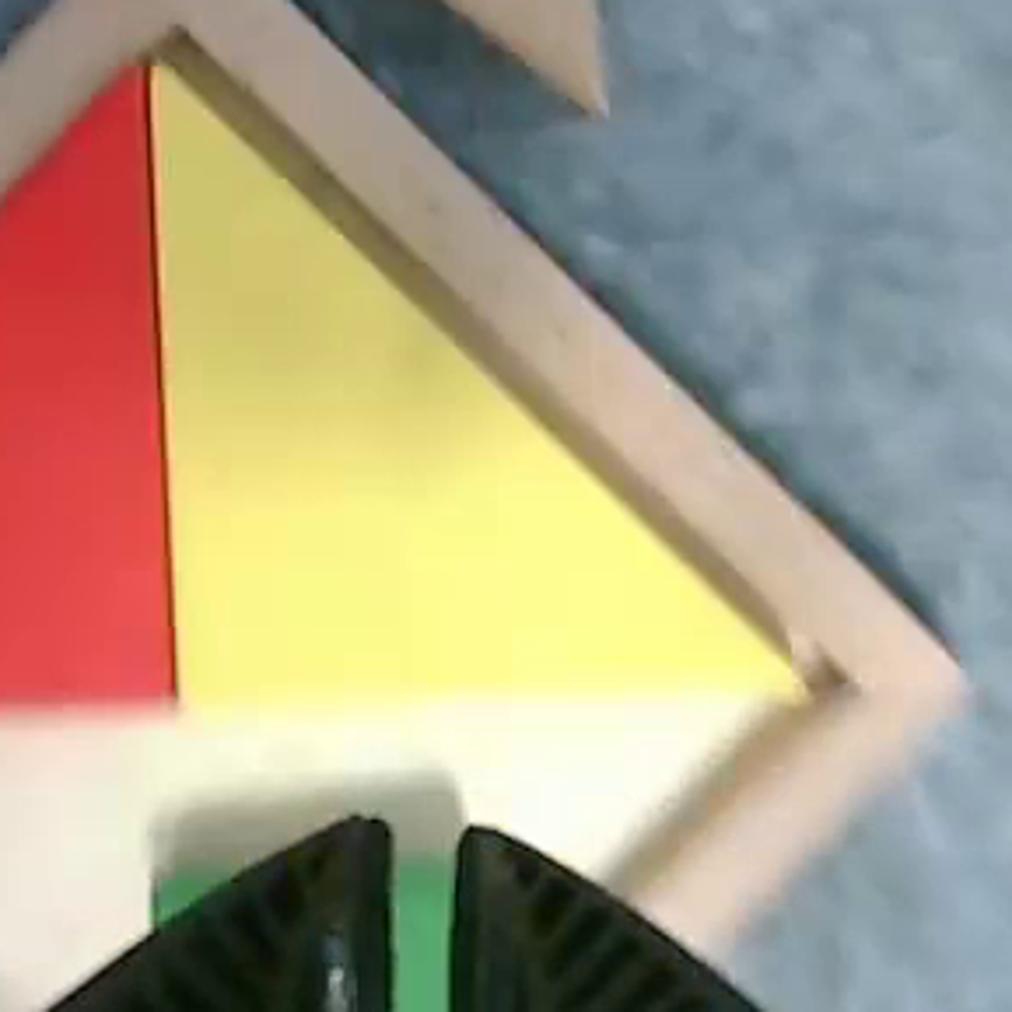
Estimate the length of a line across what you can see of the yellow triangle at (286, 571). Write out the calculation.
Real size ≈ 4.7 cm
Edge pixels: (178, 684), (480, 371)
Apparent size = √((480 − 178)² + (684 − 371)²) = 435 px
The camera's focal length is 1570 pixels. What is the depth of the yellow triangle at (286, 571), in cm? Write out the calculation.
Distance = focal length × real size / apparent size = 1570 × 4.7 / 435 = 17.0 cm
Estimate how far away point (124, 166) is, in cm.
16.4
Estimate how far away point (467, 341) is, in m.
0.172
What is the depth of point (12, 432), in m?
0.167
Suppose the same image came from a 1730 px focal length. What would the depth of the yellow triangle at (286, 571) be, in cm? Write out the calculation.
Distance = focal length × real size / apparent size = 1730 × 4.7 / 435 = 18.7 cm
